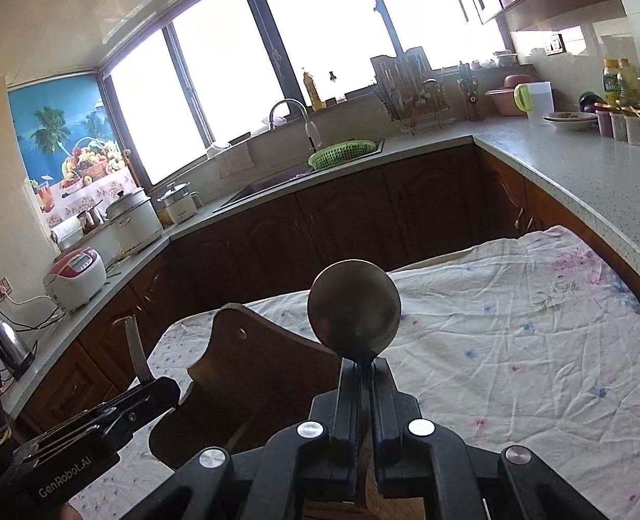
Q: Find the distance between the point at (x=544, y=411) and the point at (x=553, y=175).
Options: 45.9 cm | 32.5 cm
A: 45.9 cm
Q: Range to the point at (x=597, y=273)?
Options: 18.1 cm | 28.3 cm
A: 28.3 cm
Q: Find the real distance, not the image one, between the point at (x=214, y=358) and the point at (x=577, y=56).
Options: 94.3 cm | 230.9 cm | 60.3 cm | 147.6 cm
A: 147.6 cm
Q: Does the point at (x=418, y=174) lie beyond 60 cm of the camera?
Options: Yes | No
A: Yes
Q: how far away is the point at (x=214, y=358) from the camera in this shot
Options: 177.0 cm | 82.4 cm | 17.8 cm | 38.3 cm
A: 17.8 cm
Q: which is deeper the point at (x=553, y=175) or the point at (x=544, y=411)
Options: the point at (x=544, y=411) | the point at (x=553, y=175)
A: the point at (x=553, y=175)
Q: How far from the point at (x=597, y=273) is the point at (x=418, y=174)?
Options: 18.8 cm | 193.1 cm | 40.8 cm | 88.8 cm
A: 88.8 cm
Q: Distance of the point at (x=94, y=203) from the lens?
Options: 255.1 cm | 171.8 cm | 77.9 cm | 115.7 cm
A: 171.8 cm
